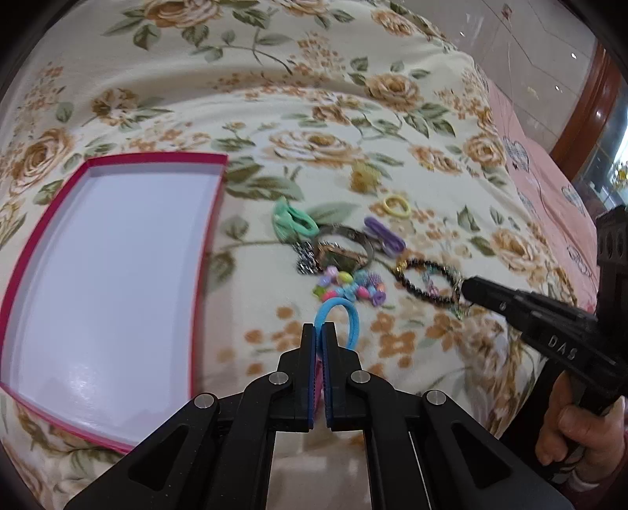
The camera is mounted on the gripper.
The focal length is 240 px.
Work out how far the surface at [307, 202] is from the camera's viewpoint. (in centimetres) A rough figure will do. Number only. 26
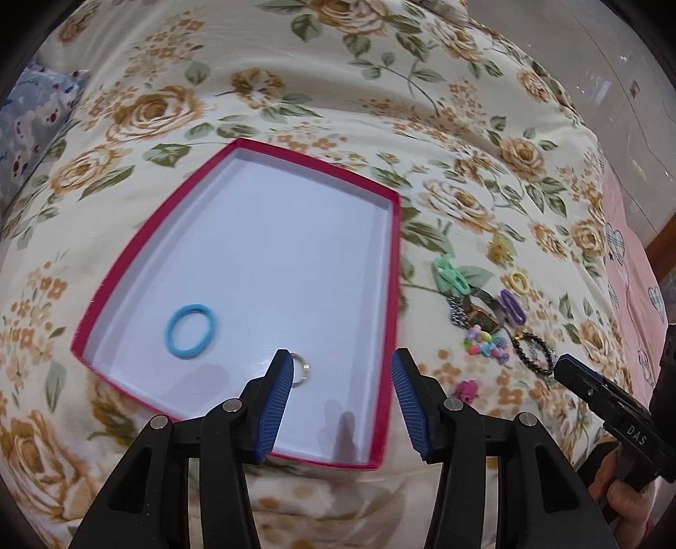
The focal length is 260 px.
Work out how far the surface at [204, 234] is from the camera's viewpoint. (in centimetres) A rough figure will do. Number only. 21
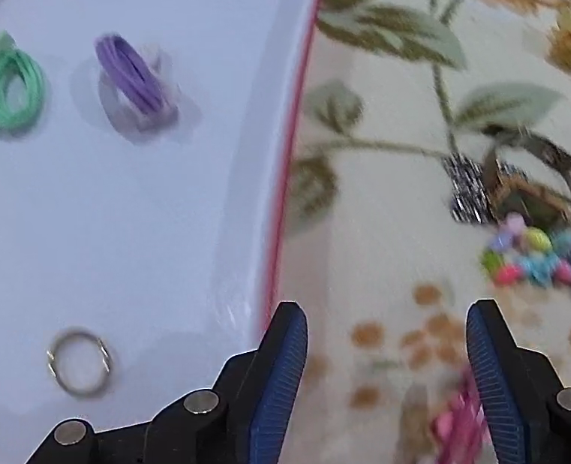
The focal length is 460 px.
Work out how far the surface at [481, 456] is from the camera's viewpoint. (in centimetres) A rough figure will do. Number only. 15
